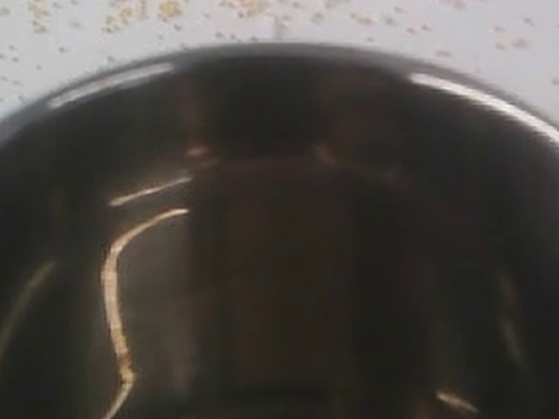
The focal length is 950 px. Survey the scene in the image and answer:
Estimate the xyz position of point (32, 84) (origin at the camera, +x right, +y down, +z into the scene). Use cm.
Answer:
(-6.2, -3.1, 23.7)

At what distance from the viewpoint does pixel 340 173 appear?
0.12 meters

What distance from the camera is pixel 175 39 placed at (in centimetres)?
24.7

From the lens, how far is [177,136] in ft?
0.37

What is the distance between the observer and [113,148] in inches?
4.40

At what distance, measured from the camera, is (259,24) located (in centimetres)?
24.9

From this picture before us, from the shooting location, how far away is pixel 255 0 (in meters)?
0.26

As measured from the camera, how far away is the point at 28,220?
4.26 inches

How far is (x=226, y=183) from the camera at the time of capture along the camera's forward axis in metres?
0.12

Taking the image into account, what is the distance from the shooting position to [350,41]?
0.24 m

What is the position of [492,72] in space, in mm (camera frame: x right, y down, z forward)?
(51, -33, 229)
